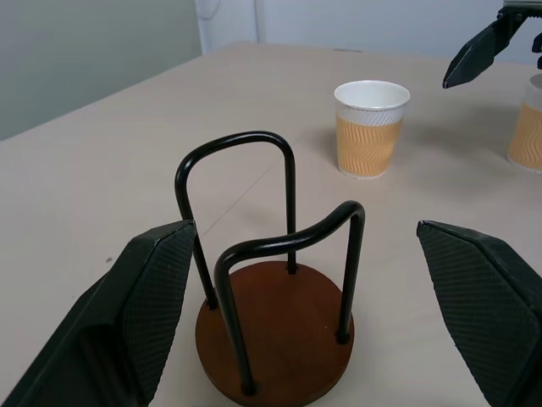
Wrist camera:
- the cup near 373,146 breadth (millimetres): 64
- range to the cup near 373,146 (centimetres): 33.8
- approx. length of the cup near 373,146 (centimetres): 11.0
